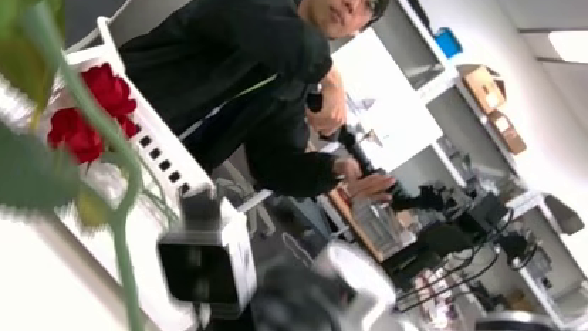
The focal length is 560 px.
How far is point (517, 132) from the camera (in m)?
4.495
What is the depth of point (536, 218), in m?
4.451
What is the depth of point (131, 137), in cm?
88.3
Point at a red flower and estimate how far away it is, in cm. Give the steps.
Location: (70, 128)
Edges: (52, 116), (95, 159)
Apparent size = √((95 - 52)² + (159 - 116)²) = 61 px
Real size ≈ 9.1 cm
Depth = focal length × real size / apparent size = 560 × 9.1 / 61 = 83.5 cm
